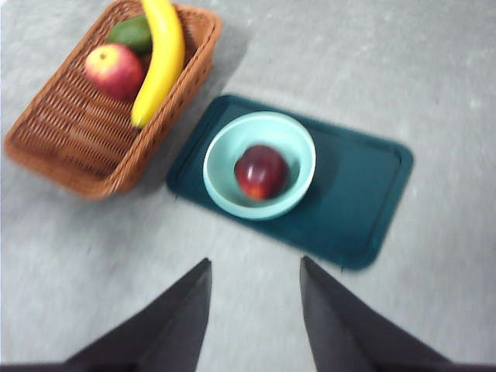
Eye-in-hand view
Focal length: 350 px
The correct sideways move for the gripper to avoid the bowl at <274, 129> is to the left.
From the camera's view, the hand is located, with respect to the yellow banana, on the right.
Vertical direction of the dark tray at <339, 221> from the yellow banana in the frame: down
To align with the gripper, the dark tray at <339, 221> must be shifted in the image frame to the left.
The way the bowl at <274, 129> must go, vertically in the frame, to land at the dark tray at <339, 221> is down.
